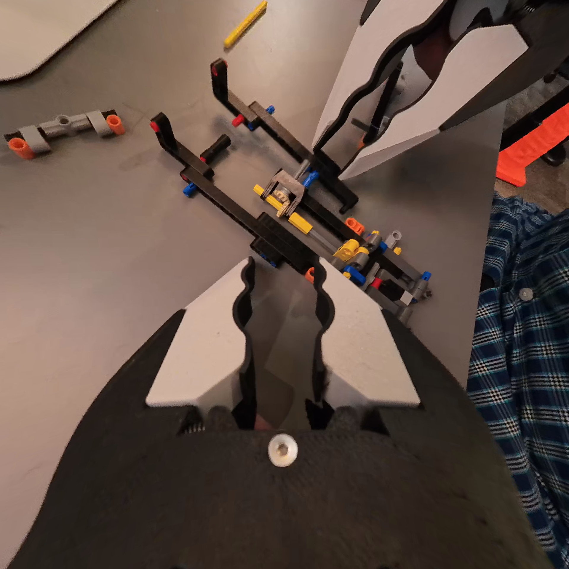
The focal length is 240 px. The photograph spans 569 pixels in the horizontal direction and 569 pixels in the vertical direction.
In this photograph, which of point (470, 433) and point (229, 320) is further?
point (229, 320)

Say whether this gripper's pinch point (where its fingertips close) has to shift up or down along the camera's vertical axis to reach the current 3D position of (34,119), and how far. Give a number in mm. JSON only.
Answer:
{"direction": "up", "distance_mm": 84}

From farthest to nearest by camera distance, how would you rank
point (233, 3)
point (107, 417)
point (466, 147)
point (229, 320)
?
point (466, 147), point (233, 3), point (229, 320), point (107, 417)

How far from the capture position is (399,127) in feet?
0.457

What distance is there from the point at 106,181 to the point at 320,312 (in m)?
0.150

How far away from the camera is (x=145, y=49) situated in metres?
0.174

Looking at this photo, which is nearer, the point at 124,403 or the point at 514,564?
the point at 514,564

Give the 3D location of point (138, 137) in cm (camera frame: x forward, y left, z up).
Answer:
(15.7, 9.6, 9.7)

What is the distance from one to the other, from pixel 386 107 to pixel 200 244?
196 millimetres

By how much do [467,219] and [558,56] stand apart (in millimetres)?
123

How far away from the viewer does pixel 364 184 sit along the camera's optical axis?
0.637ft

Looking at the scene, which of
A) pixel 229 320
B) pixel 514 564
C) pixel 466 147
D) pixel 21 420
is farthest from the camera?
pixel 466 147

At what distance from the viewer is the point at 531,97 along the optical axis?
165.0 centimetres

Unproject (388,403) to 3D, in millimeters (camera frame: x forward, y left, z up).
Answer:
(62, -27, -31)

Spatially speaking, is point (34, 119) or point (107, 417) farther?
point (34, 119)

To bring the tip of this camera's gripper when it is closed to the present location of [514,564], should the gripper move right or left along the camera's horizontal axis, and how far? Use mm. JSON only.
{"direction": "right", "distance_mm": 35}

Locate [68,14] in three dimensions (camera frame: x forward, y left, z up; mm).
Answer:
(162, 147, 183)

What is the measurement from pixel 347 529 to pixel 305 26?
0.334 m

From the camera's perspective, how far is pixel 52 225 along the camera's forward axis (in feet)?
0.435

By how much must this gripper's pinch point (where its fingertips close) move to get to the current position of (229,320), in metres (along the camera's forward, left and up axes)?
(-0.064, 0.020, -0.029)

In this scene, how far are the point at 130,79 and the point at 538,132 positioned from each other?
1.827 metres

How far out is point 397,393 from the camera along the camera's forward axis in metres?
0.064

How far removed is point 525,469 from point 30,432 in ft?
0.940

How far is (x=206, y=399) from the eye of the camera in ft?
0.207

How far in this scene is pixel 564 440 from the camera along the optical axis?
0.149 meters

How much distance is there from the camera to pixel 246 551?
3.8 cm

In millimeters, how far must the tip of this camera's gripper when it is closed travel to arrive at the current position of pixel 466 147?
233
